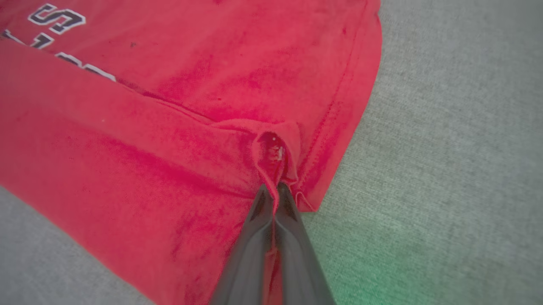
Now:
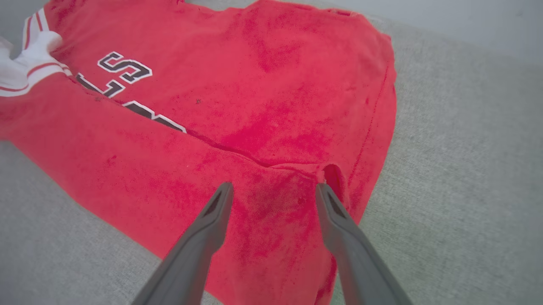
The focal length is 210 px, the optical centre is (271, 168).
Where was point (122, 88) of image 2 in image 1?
[50, 40]
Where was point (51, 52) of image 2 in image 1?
out of view
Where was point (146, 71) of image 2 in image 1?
[79, 19]
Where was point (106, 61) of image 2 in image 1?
[37, 14]
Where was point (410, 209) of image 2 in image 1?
[402, 162]
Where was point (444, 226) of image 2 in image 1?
[449, 182]
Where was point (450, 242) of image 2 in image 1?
[458, 202]
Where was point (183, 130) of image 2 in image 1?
[112, 79]
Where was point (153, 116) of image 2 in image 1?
[80, 66]
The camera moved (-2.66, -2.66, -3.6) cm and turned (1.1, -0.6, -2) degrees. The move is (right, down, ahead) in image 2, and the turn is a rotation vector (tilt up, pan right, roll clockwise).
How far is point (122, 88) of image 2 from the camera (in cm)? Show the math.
Same point in image 1: (50, 40)
Lens distortion: too large to triangulate
Depth by eye ≈ 18.9 cm
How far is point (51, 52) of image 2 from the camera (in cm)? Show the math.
Same point in image 1: out of view, so can't triangulate
Depth by eye ≈ 20.6 cm
